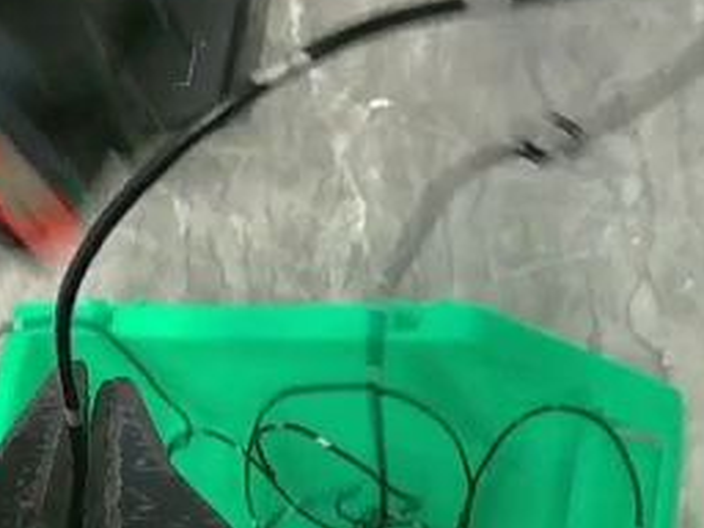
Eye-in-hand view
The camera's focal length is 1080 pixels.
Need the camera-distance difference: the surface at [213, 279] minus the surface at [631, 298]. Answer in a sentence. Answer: Subtracting the depth of the surface at [631, 298] from that of the surface at [213, 279] gives 5.5 centimeters.
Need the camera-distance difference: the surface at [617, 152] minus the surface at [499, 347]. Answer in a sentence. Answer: Subtracting the depth of the surface at [499, 347] from that of the surface at [617, 152] gives 9.4 centimeters.
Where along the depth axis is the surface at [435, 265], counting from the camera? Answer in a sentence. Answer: The camera is separated from the surface at [435, 265] by 36.3 centimeters.
